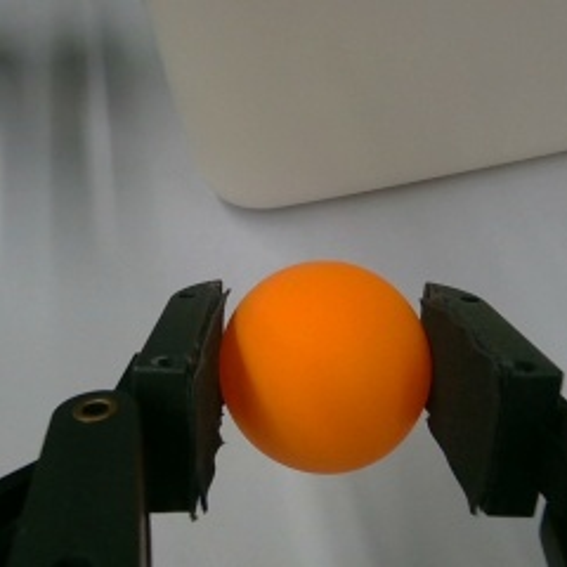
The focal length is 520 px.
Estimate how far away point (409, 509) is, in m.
0.172
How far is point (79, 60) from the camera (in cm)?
31.1
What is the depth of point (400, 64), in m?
0.176
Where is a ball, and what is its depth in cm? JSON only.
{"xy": [324, 360], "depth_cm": 7.2}
